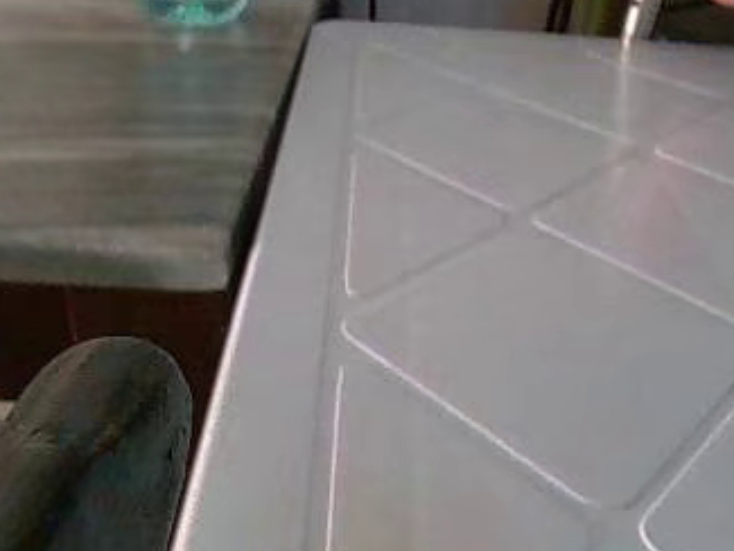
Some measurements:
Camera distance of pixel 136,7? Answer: approx. 0.588m
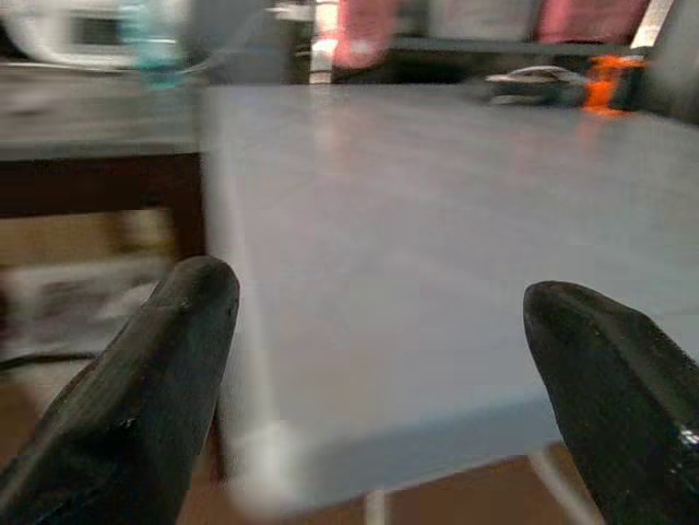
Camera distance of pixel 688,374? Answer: approx. 0.064m
